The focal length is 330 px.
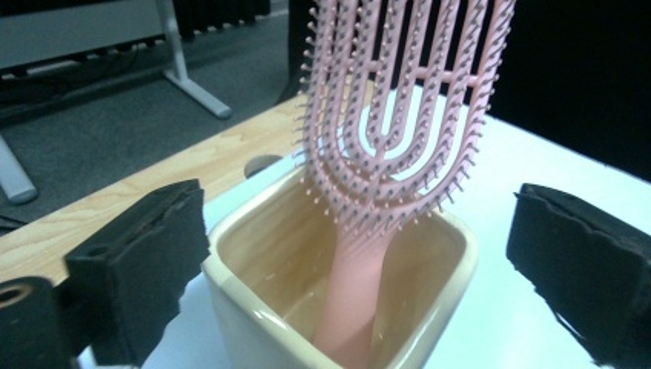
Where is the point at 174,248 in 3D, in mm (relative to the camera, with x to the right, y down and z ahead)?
(-33, 14, 72)

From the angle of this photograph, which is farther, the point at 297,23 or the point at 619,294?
the point at 297,23

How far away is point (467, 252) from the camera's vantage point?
0.124 m

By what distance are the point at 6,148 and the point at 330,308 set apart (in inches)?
61.34

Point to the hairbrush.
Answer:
(395, 108)

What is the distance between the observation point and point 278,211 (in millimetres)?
150

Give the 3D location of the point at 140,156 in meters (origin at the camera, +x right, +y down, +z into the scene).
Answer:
(-0.729, -0.113, 1.305)

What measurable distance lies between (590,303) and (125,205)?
32.5 cm

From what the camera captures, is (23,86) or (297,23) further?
(23,86)

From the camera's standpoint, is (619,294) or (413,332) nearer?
(619,294)

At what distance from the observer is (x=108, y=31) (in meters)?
1.371

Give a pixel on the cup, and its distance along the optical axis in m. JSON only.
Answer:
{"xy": [290, 275], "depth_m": 0.190}

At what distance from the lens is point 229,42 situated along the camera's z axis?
2.131 meters

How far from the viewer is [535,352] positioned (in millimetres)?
211

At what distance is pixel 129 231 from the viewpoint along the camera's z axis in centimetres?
6.2

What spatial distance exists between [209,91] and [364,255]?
174.3cm

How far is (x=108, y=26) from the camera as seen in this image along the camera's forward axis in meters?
1.362

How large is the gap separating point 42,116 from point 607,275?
6.275ft

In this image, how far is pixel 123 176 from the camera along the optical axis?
1.222m
